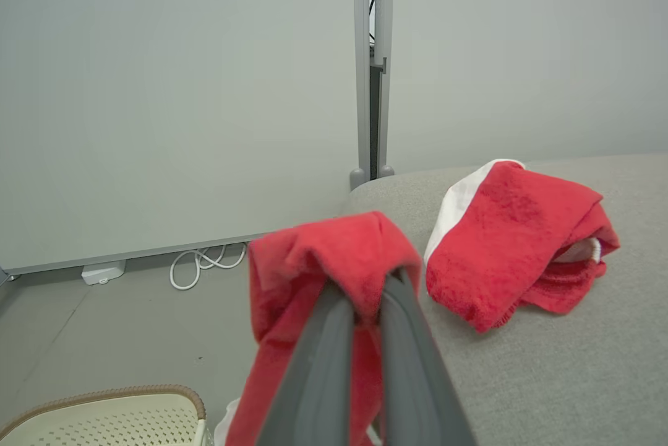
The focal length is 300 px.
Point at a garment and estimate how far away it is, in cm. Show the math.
Position in the image: (522, 237)
Opposite edges: (436, 224), (592, 281)
Size in pixels = √((592 - 436)² + (281 - 224)²) = 166 px
Physical size ≈ 13.8 cm
Distance from the camera = focal length · physical size / size in pixels = 300 · 13.8 / 166 = 24.9 cm
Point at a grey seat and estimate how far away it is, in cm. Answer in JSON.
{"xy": [637, 370], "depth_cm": 21.6}
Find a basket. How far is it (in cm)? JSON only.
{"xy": [148, 415], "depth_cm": 42.6}
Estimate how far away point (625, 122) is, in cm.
88.3
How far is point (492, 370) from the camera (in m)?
0.225
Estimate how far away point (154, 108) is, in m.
0.609
